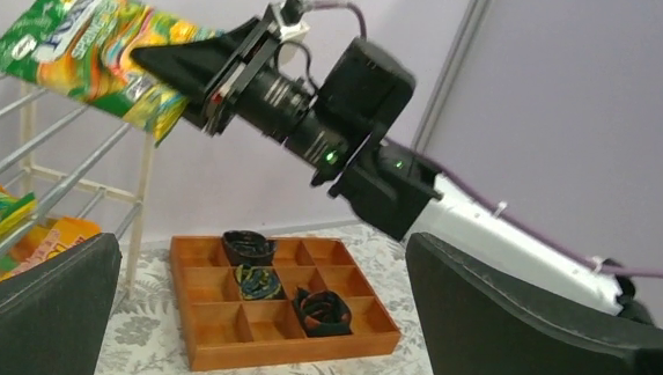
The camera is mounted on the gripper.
<question>What depth does the camera see the spot at x=451, y=105 at?
Options: 198.1 cm | 114.0 cm | 344.3 cm | 598.4 cm</question>
<answer>114.0 cm</answer>
<question>depth check: the spot at x=194, y=191 vs the spot at x=363, y=185, which is farther
Options: the spot at x=363, y=185 | the spot at x=194, y=191</question>
<answer>the spot at x=194, y=191</answer>
<question>I'm checking: the spot at x=233, y=364 further than 37 cm from the camera?
Options: No | Yes</question>
<answer>Yes</answer>
<question>Less than 70 cm from the camera: is that where the spot at x=580, y=248 is?
Options: No | Yes</question>
<answer>No</answer>
